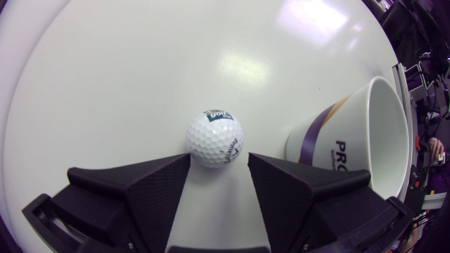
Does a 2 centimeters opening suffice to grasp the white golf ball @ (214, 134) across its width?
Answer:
No
